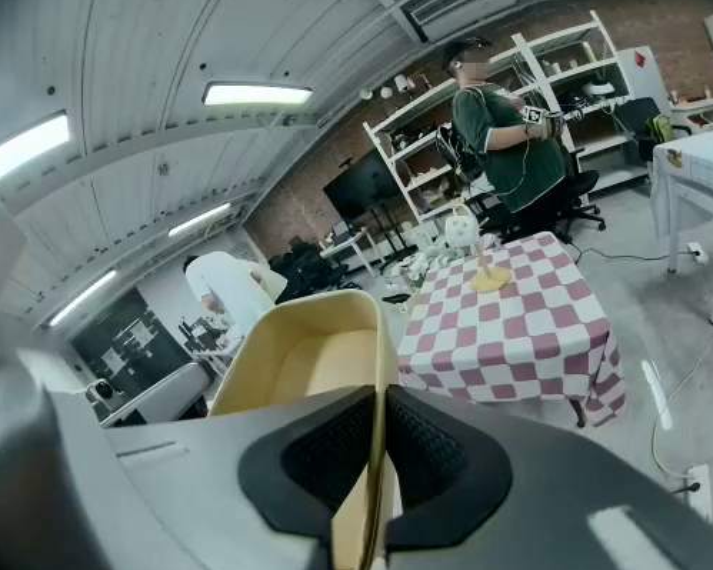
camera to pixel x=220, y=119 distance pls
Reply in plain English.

Around 1.92 m.

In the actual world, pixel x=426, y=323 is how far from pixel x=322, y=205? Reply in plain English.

That's roughly 3.81 m.

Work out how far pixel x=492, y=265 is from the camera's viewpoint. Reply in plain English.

Looks like 0.79 m.

